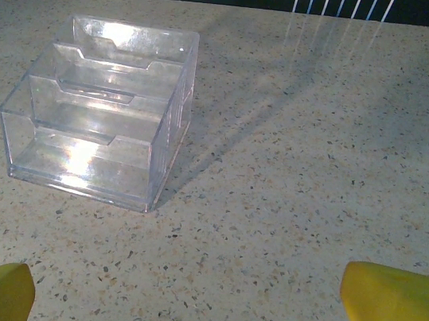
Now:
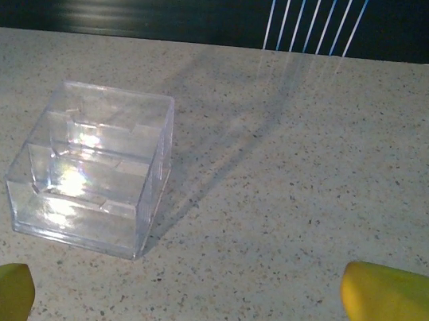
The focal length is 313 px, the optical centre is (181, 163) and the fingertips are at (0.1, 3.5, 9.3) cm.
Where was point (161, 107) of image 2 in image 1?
[183, 43]
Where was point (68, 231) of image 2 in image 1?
[70, 177]
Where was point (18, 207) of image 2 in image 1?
[14, 147]
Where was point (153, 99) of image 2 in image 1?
[175, 35]
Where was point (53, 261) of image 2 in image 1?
[52, 210]
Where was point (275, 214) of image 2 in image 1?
[312, 172]
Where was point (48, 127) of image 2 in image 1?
[53, 60]
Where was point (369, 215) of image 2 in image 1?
[423, 179]
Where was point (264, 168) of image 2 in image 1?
[297, 125]
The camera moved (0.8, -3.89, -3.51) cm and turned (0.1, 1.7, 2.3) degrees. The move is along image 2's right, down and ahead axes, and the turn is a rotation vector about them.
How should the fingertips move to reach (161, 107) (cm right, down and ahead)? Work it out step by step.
Match in image 1: (183, 43)
Lens distortion: small
Corrected for the turn = (183, 43) rotated by (-0.1, -1.7, -2.3) degrees = (169, 44)
Parallax in y = 44 - 107 = -63 px
Pixels from centre = 44 - 163 = -119 px
Depth = (focal length * move down - pixels from centre * move ahead) / parallax = (313 * (-3.89) - (-119) * (-3.51)) / (-63) = (-1217.57 - 417.69) / (-63) = -1635.26 / (-63) = 26.0 cm
Right of the camera = (x - centre x) * depth / focal length = (161 - 181) * 26.0 / 313 = -1.7 cm
Down from the camera = (y - centre y) * depth / focal length = (107 - 163) * 26.0 / 313 = -4.7 cm
Offset = (right, down, depth) - fingertips = (-1.7, -4.7, 26.0) - (0.1, 3.5, 9.3) = (-1.8, -8.2, 16.7) cm
If I closed now, would that point be between the fingertips? no
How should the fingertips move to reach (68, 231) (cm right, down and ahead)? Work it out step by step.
Match in image 1: (70, 177)
Lens distortion: small
Corrected for the turn = (70, 177) rotated by (-0.1, -1.7, -2.3) degrees = (60, 182)
Parallax in y = 182 - 231 = -49 px
Pixels from centre = 182 - 163 = 19 px
Depth = (focal length * move down - pixels from centre * move ahead) / parallax = (313 * (-3.89) - 19 * (-3.51)) / (-49) = (-1217.57 - (-66.69)) / (-49) = -1150.88 / (-49) = 23.5 cm
Right of the camera = (x - centre x) * depth / focal length = (68 - 181) * 23.5 / 313 = -8.5 cm
Down from the camera = (y - centre y) * depth / focal length = (231 - 163) * 23.5 / 313 = 5.1 cm
Offset = (right, down, depth) - fingertips = (-8.5, 5.1, 23.5) - (0.1, 3.5, 9.3) = (-8.6, 1.6, 14.2) cm
If I closed now, would that point be between the fingertips? no
